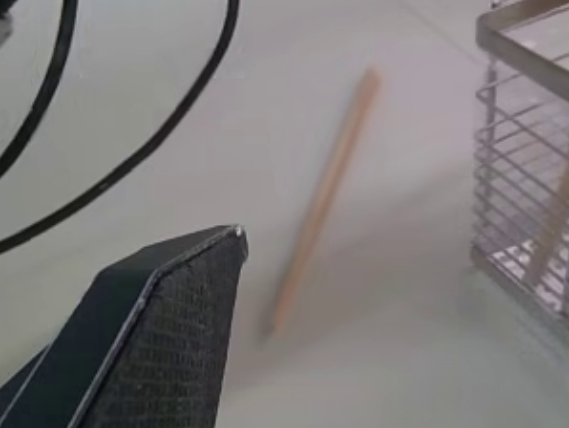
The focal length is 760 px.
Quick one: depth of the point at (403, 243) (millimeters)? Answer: around 388 mm
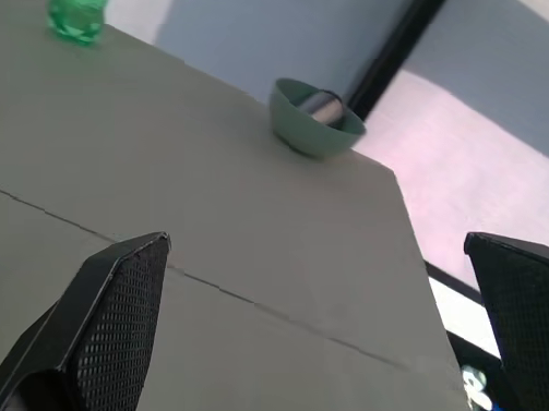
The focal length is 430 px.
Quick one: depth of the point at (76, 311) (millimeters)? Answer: around 64 mm
